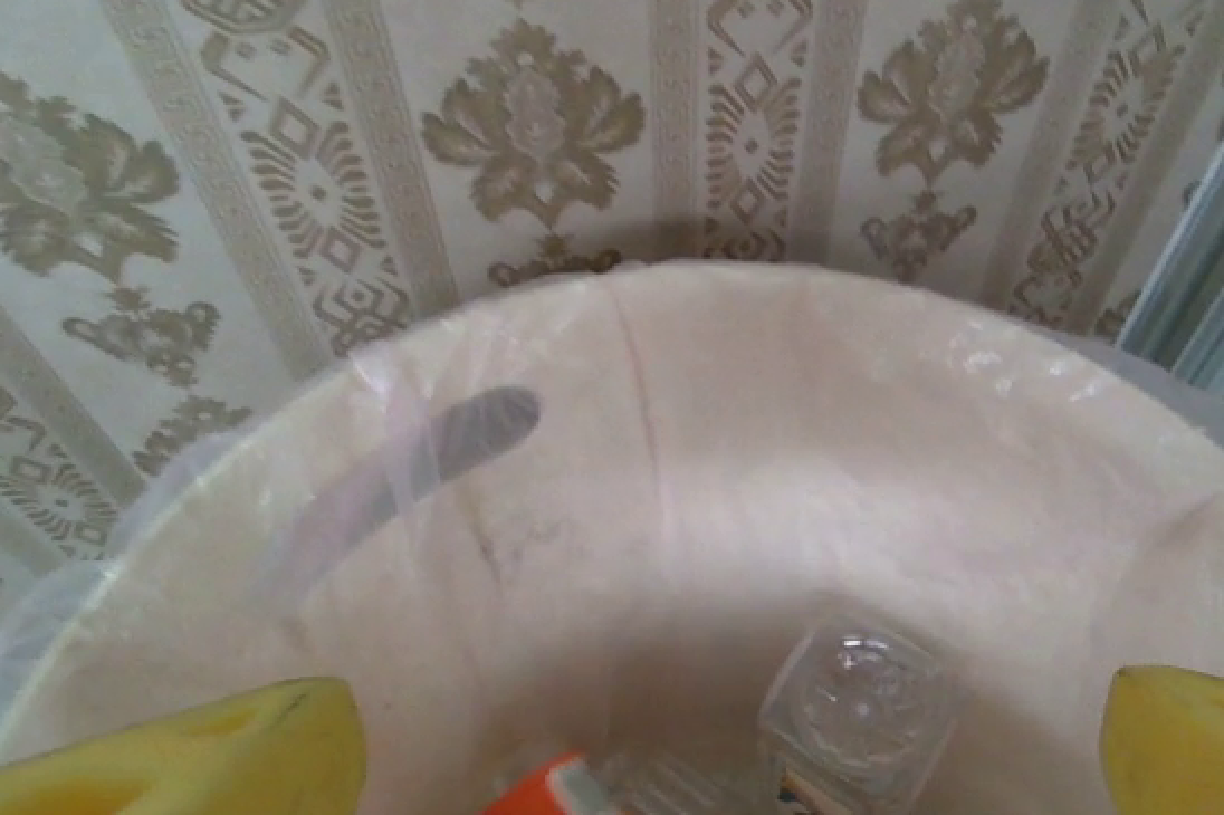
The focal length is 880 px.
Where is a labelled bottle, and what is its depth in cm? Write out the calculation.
Pixel: (856, 717)
Endpoints: (766, 696), (926, 781)
Span in pixels = √((926 - 766)² + (781 - 696)²) = 181 px
True span ≈ 5.8 cm
Distance = focal length × true span / span in pixels = 880 × 5.8 / 181 = 28.2 cm
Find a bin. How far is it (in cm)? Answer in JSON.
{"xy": [568, 510], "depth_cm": 28.0}
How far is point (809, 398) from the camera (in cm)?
25.4
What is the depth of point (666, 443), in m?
0.27
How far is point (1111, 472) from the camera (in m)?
0.21
